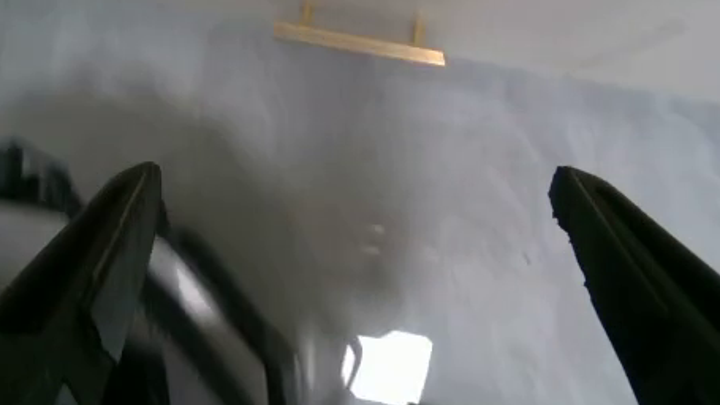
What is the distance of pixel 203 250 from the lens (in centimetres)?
64.4

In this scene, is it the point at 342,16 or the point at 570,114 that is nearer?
the point at 342,16

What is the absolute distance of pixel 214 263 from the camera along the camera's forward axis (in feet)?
2.12

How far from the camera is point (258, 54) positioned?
0.60 metres

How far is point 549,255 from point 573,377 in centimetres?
14.7

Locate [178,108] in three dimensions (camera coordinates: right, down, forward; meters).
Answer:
(-0.223, -0.115, 0.613)

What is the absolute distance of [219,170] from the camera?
0.62 m

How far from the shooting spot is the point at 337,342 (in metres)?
0.64

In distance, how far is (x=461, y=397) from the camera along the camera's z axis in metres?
0.63

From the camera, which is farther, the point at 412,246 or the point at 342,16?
the point at 412,246

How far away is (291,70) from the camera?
601 mm

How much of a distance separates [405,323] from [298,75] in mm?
324

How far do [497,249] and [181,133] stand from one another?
0.40 m

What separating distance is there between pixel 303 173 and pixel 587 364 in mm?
401

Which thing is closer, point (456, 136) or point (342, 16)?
point (342, 16)

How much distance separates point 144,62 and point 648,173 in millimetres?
599

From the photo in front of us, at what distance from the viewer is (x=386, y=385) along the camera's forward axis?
0.65 meters

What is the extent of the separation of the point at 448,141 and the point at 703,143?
0.905ft

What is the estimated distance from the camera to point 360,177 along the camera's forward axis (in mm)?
613

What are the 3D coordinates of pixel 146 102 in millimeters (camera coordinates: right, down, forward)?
(-263, -124, 614)

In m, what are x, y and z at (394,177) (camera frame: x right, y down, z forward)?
(0.040, -0.029, 0.612)
